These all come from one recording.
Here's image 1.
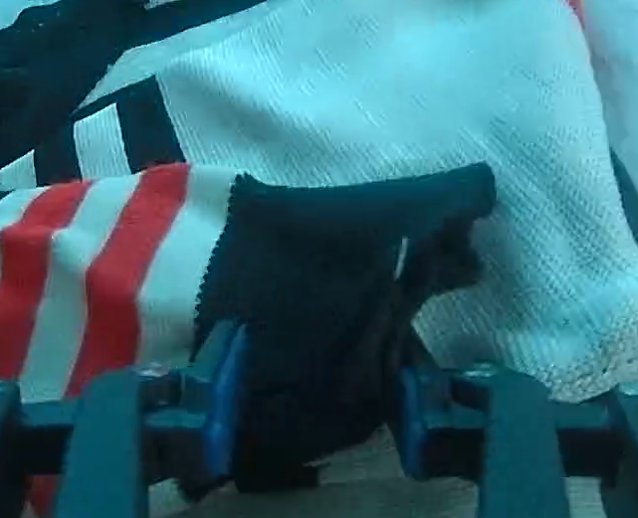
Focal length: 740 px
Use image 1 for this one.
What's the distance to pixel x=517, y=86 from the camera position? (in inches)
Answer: around 7.3 inches
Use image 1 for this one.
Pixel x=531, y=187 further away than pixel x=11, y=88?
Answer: no
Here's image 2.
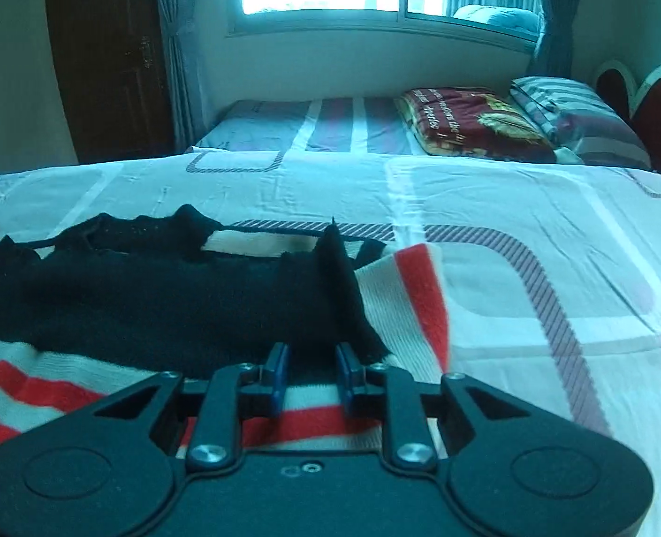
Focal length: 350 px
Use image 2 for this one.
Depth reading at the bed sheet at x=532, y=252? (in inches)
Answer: around 9.8 inches
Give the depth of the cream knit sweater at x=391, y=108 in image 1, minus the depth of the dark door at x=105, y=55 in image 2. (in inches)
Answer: -49.3 inches
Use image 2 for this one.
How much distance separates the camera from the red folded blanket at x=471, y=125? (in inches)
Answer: around 41.1 inches
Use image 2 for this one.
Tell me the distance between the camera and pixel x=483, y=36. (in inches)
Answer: around 55.4 inches
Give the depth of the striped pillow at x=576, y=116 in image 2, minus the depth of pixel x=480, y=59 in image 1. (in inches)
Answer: 30.7 inches
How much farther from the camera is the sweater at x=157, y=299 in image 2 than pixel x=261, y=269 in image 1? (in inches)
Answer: 1.4 inches
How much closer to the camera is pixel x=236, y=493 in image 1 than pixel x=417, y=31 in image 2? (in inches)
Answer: 50.4 inches
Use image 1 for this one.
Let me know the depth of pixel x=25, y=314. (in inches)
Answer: around 8.1 inches
